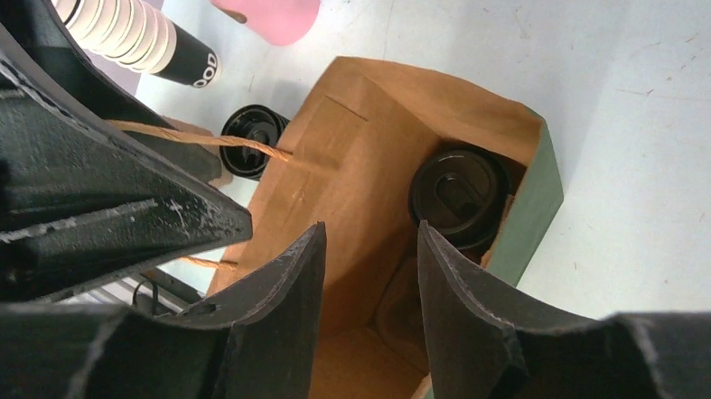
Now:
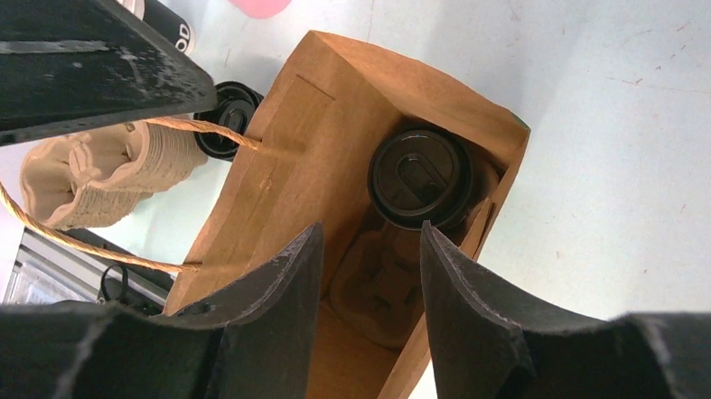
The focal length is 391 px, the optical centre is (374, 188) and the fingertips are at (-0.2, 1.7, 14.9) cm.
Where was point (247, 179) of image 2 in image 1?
[280, 188]
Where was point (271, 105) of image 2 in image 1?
[301, 122]
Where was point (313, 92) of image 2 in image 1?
[343, 112]
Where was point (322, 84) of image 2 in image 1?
[353, 105]
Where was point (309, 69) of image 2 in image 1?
[338, 92]
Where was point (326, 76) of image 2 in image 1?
[356, 98]
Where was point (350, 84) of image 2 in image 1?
[382, 106]
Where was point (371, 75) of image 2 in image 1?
[399, 95]
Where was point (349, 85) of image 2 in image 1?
[381, 107]
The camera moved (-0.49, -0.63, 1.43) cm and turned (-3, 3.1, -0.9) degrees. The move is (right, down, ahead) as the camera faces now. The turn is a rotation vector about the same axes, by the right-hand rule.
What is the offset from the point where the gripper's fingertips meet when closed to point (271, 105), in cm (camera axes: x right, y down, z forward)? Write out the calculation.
Same point in image 1: (301, 122)
Lens distortion: small
Without the rotation = (301, 122) rotated by (3, -3.1, 0.9) degrees = (279, 98)
Parallax in x = 279 − 271 = 8 px, too small to triangulate
Depth by eye ≈ 19.9 cm
Right of the camera = (x − centre x) × depth / focal length = (271 − 374) × 19.9 / 391 = -5.2 cm
Down from the camera = (y − centre y) × depth / focal length = (105 − 188) × 19.9 / 391 = -4.2 cm
Offset = (right, down, depth) − fingertips = (-5.2, -4.2, 19.9) − (-0.2, 1.7, 14.9) = (-5.0, -5.9, 5.0) cm
Between the fingers? no
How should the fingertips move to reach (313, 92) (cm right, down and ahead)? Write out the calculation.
Same point in image 1: (343, 112)
Lens distortion: small
Without the rotation = (343, 112) rotated by (3, -3.1, 0.9) degrees = (322, 89)
Parallax in x = 322 − 313 = 9 px, too small to triangulate
Depth by eye ≈ 21.5 cm
Right of the camera = (x − centre x) × depth / focal length = (313 − 374) × 21.5 / 391 = -3.4 cm
Down from the camera = (y − centre y) × depth / focal length = (92 − 188) × 21.5 / 391 = -5.3 cm
Offset = (right, down, depth) − fingertips = (-3.4, -5.3, 21.5) − (-0.2, 1.7, 14.9) = (-3.2, -7.0, 6.6) cm
Between the fingers? no
